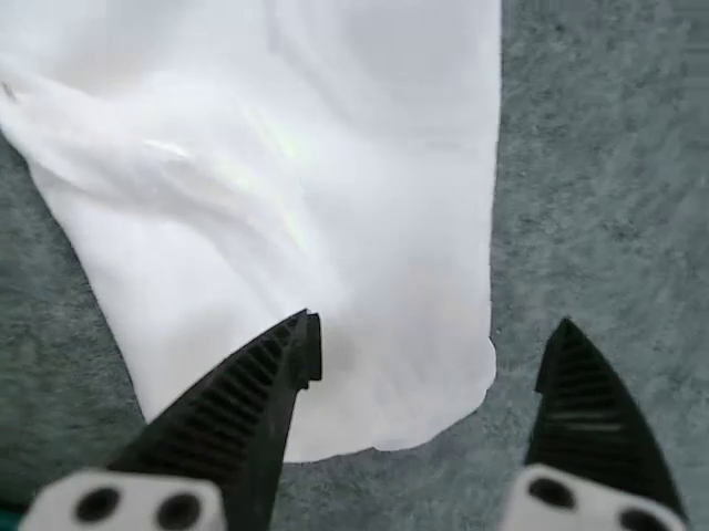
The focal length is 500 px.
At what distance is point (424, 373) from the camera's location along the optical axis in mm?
214

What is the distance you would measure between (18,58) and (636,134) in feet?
0.65

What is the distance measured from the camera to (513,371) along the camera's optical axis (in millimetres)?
227

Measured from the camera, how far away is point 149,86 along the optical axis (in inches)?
5.56

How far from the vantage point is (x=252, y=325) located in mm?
185

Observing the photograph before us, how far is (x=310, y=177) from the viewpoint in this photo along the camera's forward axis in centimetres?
16.3

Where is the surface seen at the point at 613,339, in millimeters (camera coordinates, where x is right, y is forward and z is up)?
(121, 231, -37)

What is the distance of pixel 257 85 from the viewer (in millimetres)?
147

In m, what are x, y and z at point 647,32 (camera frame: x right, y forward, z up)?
(0.098, 0.166, 0.075)

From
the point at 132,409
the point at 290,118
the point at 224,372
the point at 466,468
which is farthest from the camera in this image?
the point at 466,468

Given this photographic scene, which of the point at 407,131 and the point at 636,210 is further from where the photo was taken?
the point at 636,210

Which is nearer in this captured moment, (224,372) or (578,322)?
(224,372)

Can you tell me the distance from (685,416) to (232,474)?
0.924 ft

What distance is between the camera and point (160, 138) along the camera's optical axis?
0.486ft

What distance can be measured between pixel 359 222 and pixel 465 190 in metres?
0.04

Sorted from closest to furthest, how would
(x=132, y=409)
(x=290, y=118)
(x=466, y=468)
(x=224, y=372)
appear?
(x=224, y=372)
(x=290, y=118)
(x=132, y=409)
(x=466, y=468)

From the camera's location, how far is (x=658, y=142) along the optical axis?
0.19 metres

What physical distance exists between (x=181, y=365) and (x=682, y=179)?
20.5cm

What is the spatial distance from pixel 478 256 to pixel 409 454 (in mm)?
104

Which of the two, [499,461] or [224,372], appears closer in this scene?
[224,372]

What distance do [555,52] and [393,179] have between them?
0.214 ft

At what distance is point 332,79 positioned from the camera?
5.93 inches

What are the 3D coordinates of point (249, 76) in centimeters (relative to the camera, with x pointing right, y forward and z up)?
(-2.9, 14.5, 5.3)
